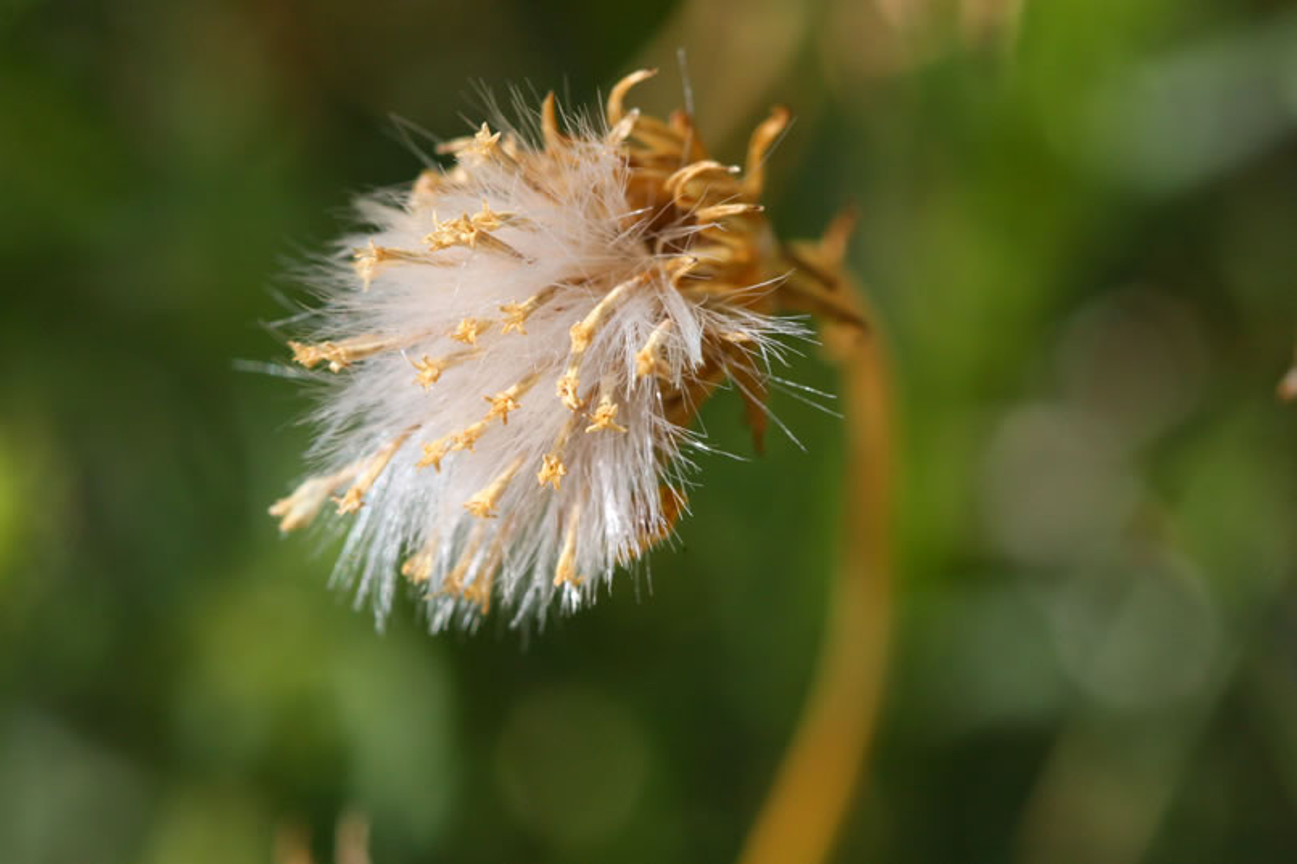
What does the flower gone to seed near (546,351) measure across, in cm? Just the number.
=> 1.3
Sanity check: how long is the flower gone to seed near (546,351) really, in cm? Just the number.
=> 1.9
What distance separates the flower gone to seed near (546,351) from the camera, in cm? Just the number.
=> 5.1
